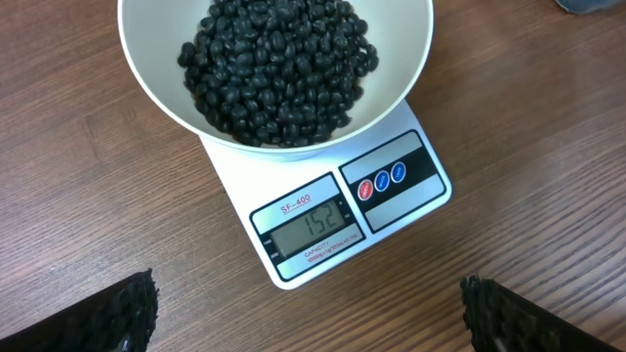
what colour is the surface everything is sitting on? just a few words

brown with wood grain

How far does the scale at pixel x=328, y=221 lie from the point of view of this shot in centimeters? Digits only.

24.3

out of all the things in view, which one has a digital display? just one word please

scale

Depth comparison between the spot at pixel x=623, y=37 and the beans at pixel x=282, y=61: which is farther?

spot at pixel x=623, y=37

Estimate how far from the lens the bowl at pixel x=153, y=88 is. Measure in centimeters. Digits only.

17.1

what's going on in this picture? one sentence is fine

a white bowl of black beans is sitting on a digital kitchen scale on a wooden surface.

